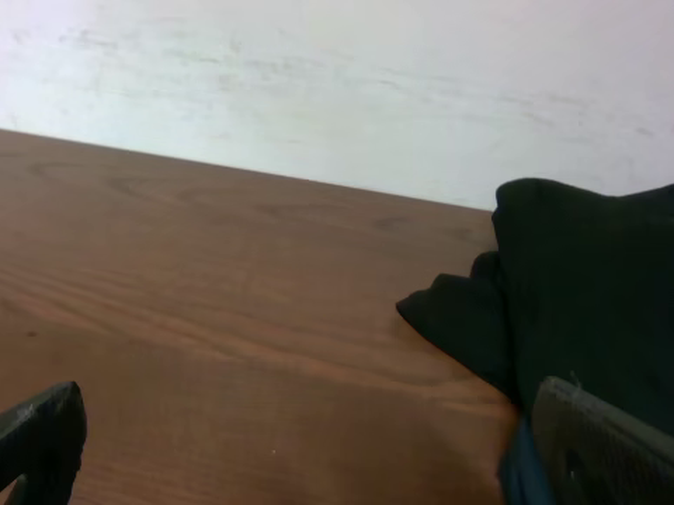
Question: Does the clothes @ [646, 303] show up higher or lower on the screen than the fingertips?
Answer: higher

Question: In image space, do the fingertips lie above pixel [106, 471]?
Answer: yes

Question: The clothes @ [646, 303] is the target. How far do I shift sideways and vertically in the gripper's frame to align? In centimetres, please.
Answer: 26.7 cm to the right; 11.4 cm down

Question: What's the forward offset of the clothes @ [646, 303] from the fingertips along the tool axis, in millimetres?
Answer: 235 mm

